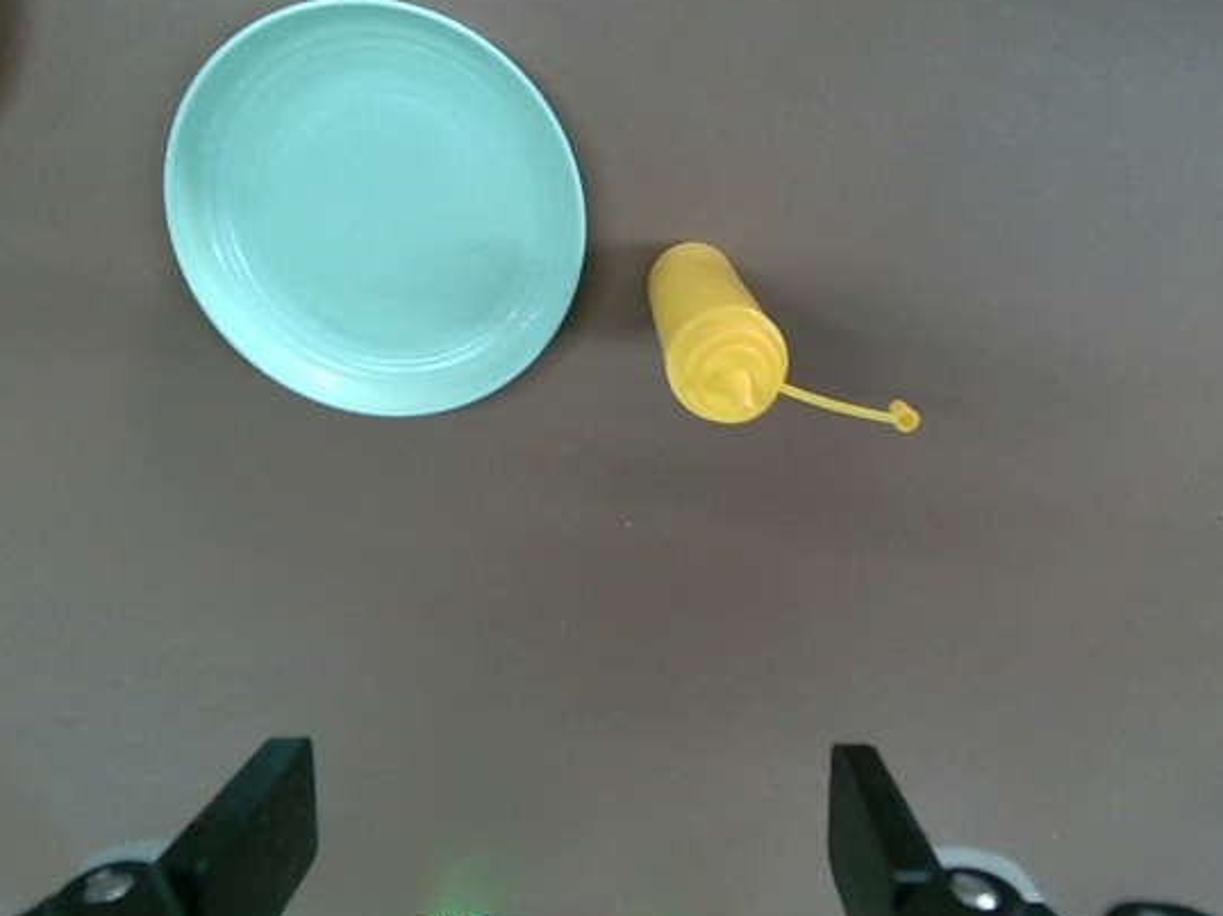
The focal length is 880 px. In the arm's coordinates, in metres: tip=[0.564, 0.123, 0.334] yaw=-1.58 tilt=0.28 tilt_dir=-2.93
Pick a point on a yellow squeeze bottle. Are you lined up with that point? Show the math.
Yellow squeeze bottle: at (728, 360)
Going straight down, the gripper lands at: (572, 317)
Error right in the picture ≈ 0.059 m
Error up in the picture ≈ 0.020 m (measured in the arm's xy plane; from this camera angle, the point appears below the landing spot)
Picture right, in the arm's axes = (cos(yaw), sin(yaw)) = (cos(-1.58), sin(-1.58)) = (-0.009, -1.000)
Picture up, in the arm's axes = (-sin(yaw), cos(yaw)) = (1.000, -0.009)
Move = error right × picture right + error up × picture up = 0.059 × (-0.009, -1.000) + 0.020 × (1.000, -0.009) = (0.019, -0.059) m
Goal = tip + move = (0.564, 0.123) + (0.019, -0.059) = (0.583, 0.064) m
Distance to move = √(0.019² + (-0.059)²) = 0.062 m
Lined up (within 0.02 m)? 0.062 ≥ 0.02, so no
